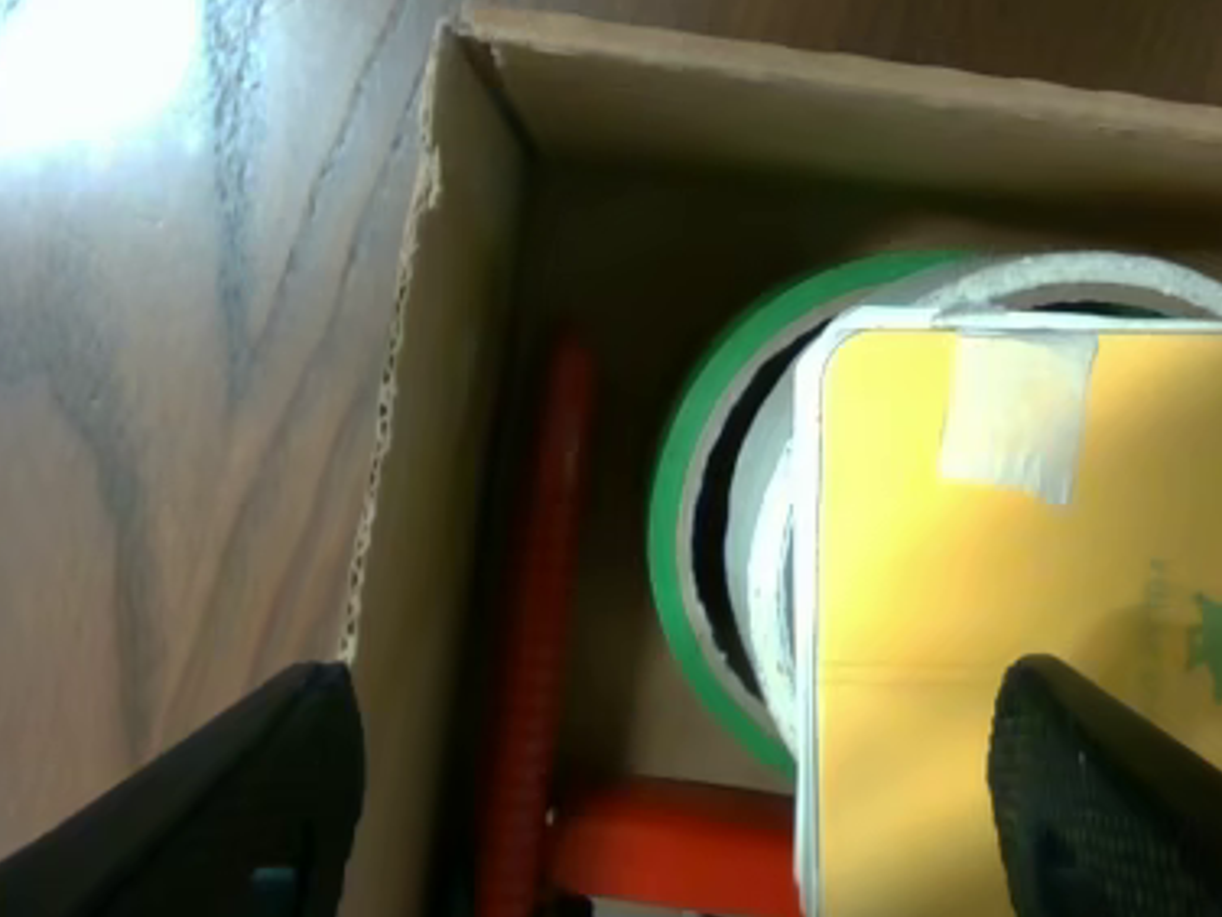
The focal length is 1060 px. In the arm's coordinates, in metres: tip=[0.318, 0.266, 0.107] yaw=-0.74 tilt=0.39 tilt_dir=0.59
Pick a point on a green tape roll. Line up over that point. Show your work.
Green tape roll: at (716, 456)
Going straight down, the gripper lands at: (618, 503)
Gap right in the picture ≈ 0.012 m
Gap up in the picture ≈ 0.018 m
Picture right, in the arm's axes = (cos(yaw), sin(yaw)) = (cos(-0.74), sin(-0.74)) = (0.738, -0.674)
Picture up, in the arm's axes = (-sin(yaw), cos(yaw)) = (0.674, 0.738)
Move = gap right × picture right + gap up × picture up = 0.012 × (0.738, -0.674) + 0.018 × (0.674, 0.738) = (0.021, 0.005) m
Target = tip + move = (0.318, 0.266) + (0.021, 0.005) = (0.339, 0.271) m
Distance to move = √(0.021² + 0.005²) = 0.022 m
Lined up before moving (within 0.02 m)? 0.022 ≥ 0.02, so no
